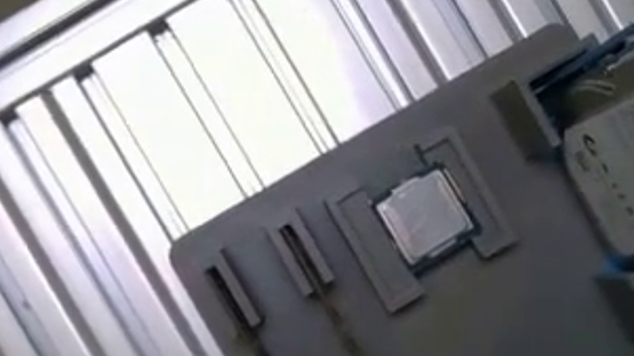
The processor chip at column 428, row 222 is roughly 34 millimeters across.
